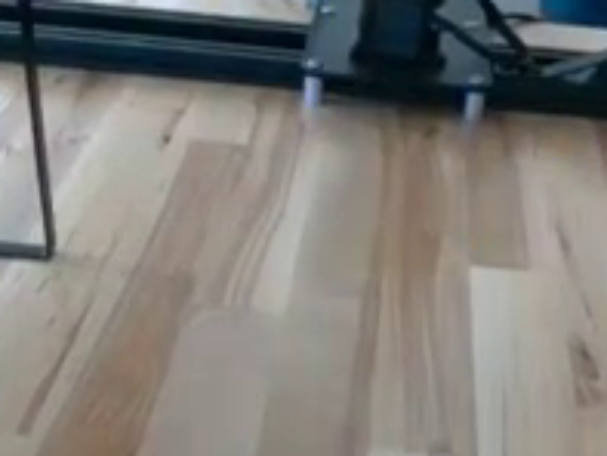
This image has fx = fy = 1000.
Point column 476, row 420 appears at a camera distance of 40 cm.
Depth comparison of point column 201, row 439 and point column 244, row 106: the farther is point column 244, row 106.
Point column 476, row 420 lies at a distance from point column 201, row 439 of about 11 cm.
